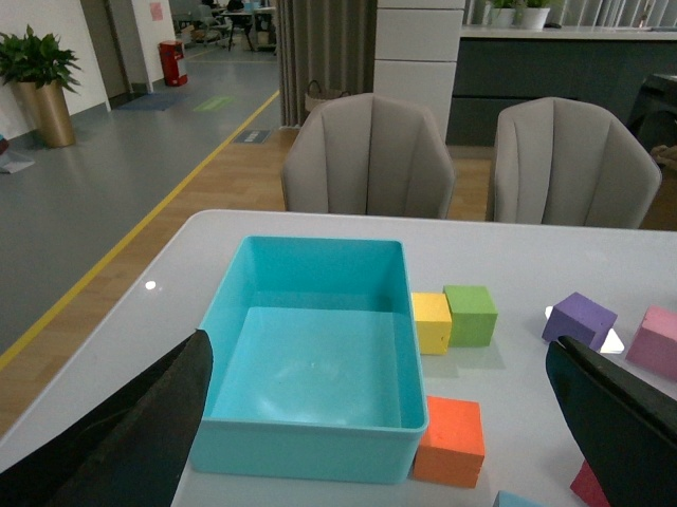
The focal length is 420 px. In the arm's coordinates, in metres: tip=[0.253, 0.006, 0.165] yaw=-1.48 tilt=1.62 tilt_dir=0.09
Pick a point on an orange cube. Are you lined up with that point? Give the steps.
Orange cube: at (450, 454)
Going straight down, the gripper lands: below the picture
Error right in the picture ≈ 0.105 m
Error up in the picture ≈ 0.185 m
Picture right, in the arm's axes = (cos(yaw), sin(yaw)) = (cos(-1.48), sin(-1.48)) = (0.091, -0.996)
Picture up, in the arm's axes = (-sin(yaw), cos(yaw)) = (0.996, 0.091)
Move = error right * picture right + error up * picture up = 0.105 * (0.091, -0.996) + 0.185 * (0.996, 0.091) = (0.194, -0.088) m
Goal = tip + move = (0.253, 0.006) + (0.194, -0.088) = (0.447, -0.082) m
Length of the move = sqrt(0.194^2 + (-0.088)^2) = 0.213 m
Lined up (within 0.02 m)? 0.213 >= 0.02, so no
